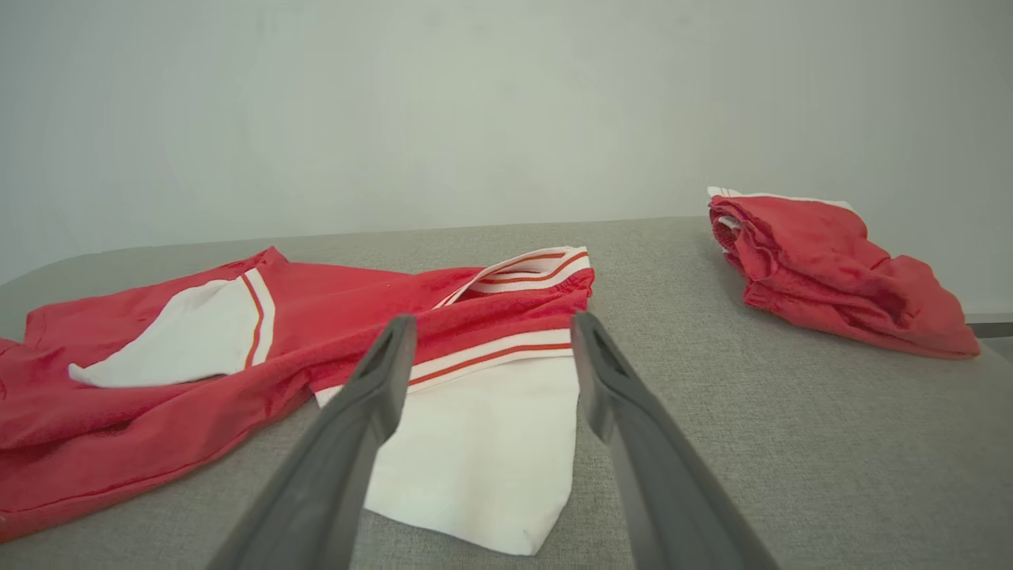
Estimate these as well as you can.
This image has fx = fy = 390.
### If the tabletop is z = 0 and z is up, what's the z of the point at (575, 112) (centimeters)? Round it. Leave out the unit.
6

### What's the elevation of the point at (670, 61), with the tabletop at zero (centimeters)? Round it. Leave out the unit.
12

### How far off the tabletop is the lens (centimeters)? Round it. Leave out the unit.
19

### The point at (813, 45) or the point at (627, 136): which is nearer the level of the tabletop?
point at (627, 136)

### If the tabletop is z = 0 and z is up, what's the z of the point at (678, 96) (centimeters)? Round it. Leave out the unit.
8

